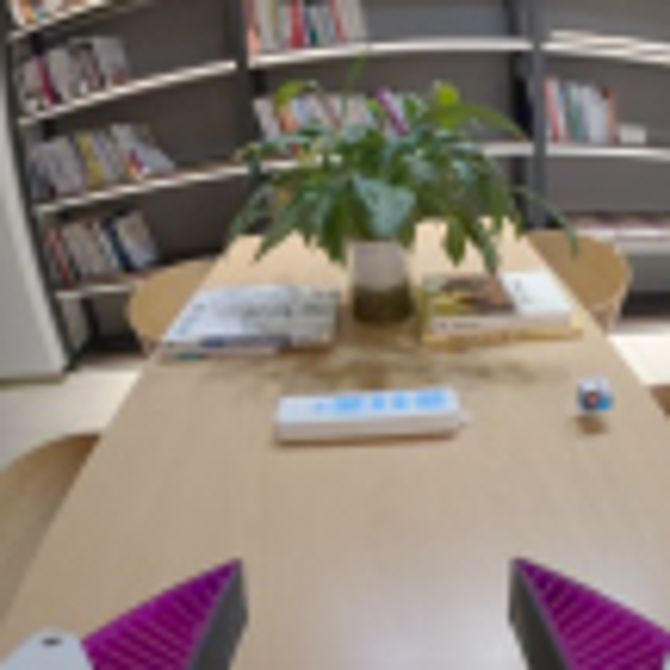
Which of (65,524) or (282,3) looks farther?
(282,3)

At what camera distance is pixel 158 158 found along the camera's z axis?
215.2 centimetres

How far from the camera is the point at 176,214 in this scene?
238.7 cm

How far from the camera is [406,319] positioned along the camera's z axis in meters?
0.82

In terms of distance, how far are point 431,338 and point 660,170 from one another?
2.12 metres

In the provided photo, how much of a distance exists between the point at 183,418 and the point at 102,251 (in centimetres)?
190.1

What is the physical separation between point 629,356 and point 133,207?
89.99 inches

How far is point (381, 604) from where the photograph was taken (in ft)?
1.27

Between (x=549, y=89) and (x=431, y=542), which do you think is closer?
(x=431, y=542)

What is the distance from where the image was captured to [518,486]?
480 millimetres

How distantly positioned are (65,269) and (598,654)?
2.64 metres

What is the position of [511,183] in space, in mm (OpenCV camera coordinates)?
(766, -674, 2232)

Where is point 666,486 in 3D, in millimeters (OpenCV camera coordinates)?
(320, 145, 440)

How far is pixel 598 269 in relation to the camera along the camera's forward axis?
108.8 cm

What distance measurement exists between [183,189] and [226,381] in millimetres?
1849

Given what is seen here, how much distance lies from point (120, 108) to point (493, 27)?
1644 mm

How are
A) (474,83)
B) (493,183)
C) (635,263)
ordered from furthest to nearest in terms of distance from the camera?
(635,263) > (474,83) > (493,183)

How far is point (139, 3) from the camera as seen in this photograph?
6.321ft

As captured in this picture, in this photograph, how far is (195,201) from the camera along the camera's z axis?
235.4 cm

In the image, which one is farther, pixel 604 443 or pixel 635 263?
pixel 635 263

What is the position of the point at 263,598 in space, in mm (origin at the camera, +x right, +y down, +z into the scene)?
(-61, 214, 404)

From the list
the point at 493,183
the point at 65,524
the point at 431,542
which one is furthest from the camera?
the point at 493,183

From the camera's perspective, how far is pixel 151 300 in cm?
115.8
